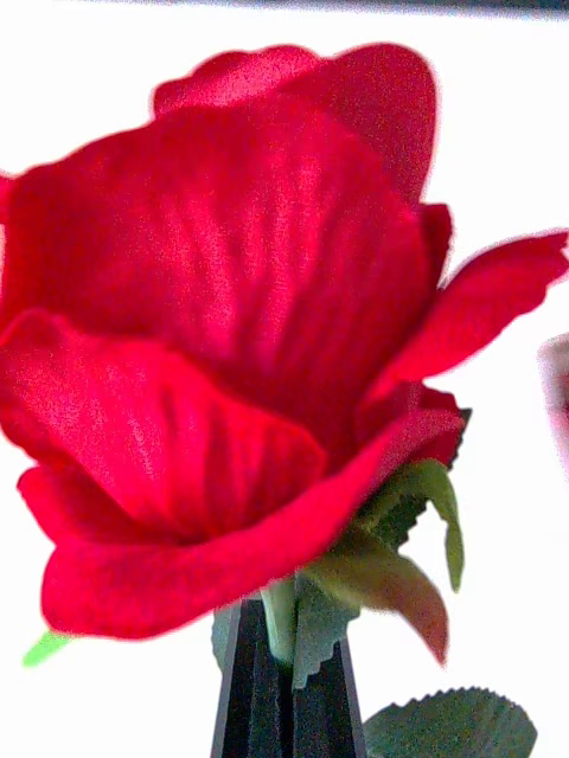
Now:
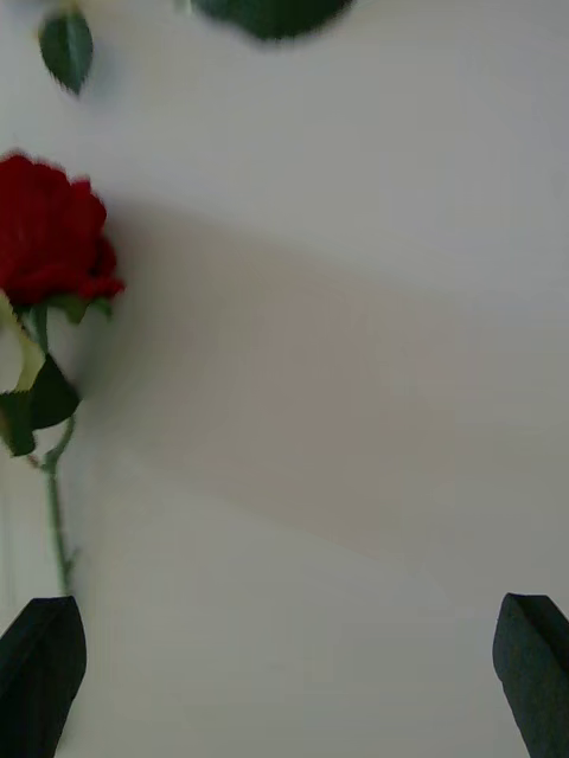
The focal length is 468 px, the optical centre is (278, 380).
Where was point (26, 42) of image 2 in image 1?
out of view
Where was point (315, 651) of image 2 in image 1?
out of view
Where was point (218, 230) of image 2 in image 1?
out of view
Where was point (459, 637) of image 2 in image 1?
out of view
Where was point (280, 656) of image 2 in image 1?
out of view
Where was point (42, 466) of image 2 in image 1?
out of view
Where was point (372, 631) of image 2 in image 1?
out of view
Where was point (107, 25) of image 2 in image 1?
out of view
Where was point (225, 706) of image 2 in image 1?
out of view
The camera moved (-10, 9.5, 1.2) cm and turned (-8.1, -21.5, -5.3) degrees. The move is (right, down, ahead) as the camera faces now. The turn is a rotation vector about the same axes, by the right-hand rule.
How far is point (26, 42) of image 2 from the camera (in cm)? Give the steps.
In image 1: out of view, so can't triangulate
Depth by eye ≈ 25.3 cm
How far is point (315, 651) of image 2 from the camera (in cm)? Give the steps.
In image 1: out of view, so can't triangulate
Depth by eye ≈ 23.5 cm
